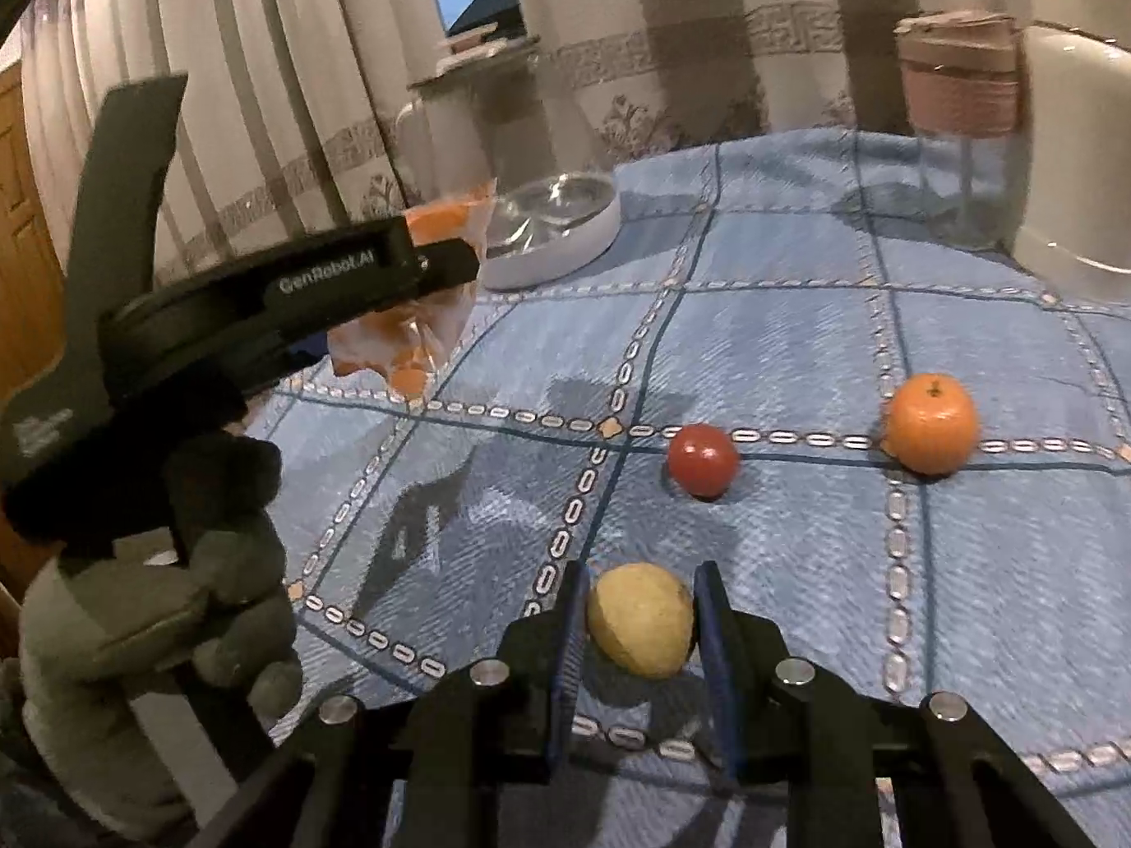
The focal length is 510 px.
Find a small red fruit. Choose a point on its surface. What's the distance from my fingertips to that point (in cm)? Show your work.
Where the fingertips would meet: at (640, 591), depth ≈ 12.9 cm
Small red fruit: at (703, 459), depth ≈ 18.9 cm
Forward = object depth - fingertip depth = 18.9 - 12.9 = 6.0 cm
Right of the fingertips ≈ 2.4 cm
Down from the fingertips ≈ -3.4 cm
Distance = √(forward² + right² + down²) = √(6.0² + 2.4² + (-3.4)²) = 7.3 cm
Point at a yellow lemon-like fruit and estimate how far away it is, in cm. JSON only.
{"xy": [640, 629], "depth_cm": 10.5}
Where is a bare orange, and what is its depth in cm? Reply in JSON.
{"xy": [930, 422], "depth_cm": 16.4}
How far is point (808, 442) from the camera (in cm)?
20.5
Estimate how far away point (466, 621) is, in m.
0.18
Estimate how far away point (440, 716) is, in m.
0.07
